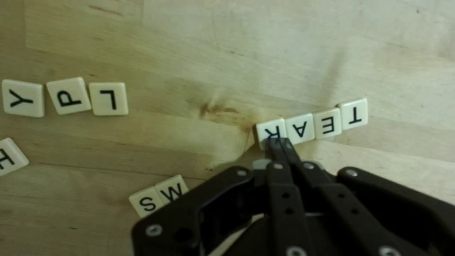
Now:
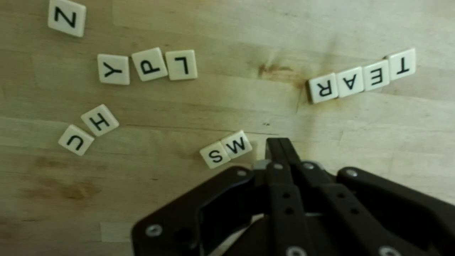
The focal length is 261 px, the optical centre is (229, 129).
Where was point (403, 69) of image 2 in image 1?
[355, 119]
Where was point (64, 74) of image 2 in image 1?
out of view
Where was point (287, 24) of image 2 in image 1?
[232, 63]
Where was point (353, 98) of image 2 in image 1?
[304, 146]
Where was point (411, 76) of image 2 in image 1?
[363, 126]
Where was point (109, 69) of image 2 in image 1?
[17, 98]
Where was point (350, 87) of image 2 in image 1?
[301, 135]
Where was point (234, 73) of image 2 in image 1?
[172, 112]
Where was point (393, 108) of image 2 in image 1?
[346, 158]
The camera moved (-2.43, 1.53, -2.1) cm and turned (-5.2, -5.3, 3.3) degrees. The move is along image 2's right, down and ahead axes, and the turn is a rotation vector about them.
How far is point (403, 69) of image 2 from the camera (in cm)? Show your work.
Match in image 1: (355, 119)
Lens distortion: small
Without the rotation = (355, 119) rotated by (5.2, 5.3, -3.3) degrees = (386, 86)
Disparity in x = 386 - 403 = -17 px
Pixels from centre = 386 - 229 = 157 px
Depth = (focal length · move right - pixels from centre · move ahead) / disparity = (261 · (-2.43) - 157 · (-2.1)) / (-17) = (-634.23 - (-329.7)) / (-17) = -304.53 / (-17) = 17.9 cm
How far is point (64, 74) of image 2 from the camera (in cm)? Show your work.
Match in image 1: out of view, so can't triangulate
Depth ≈ 17.3 cm
